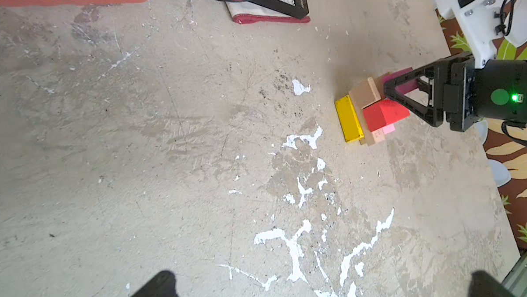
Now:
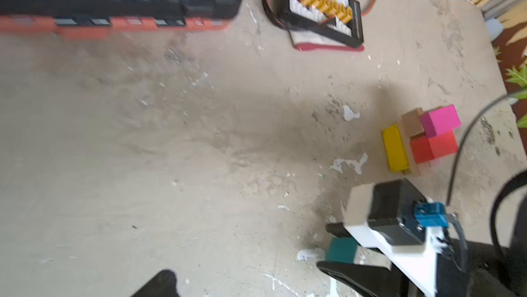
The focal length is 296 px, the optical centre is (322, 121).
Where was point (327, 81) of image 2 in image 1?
[272, 55]
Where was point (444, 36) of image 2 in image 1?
[390, 5]
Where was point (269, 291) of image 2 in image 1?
[226, 280]
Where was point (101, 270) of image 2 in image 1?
[11, 292]
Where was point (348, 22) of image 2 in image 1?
out of view
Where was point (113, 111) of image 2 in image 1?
[8, 103]
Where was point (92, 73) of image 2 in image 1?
out of view
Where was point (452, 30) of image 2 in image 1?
out of view
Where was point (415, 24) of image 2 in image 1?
out of view
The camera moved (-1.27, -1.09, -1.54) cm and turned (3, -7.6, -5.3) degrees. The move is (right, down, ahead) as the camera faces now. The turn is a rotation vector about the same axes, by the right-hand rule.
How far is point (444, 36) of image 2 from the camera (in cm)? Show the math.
Same point in image 1: (390, 5)
Lens distortion: small, but non-square pixels can throw off triangulation
Depth ≈ 64.1 cm
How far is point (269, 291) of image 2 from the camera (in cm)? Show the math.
Same point in image 1: (226, 280)
Lens distortion: small, but non-square pixels can throw off triangulation
Depth ≈ 28.1 cm
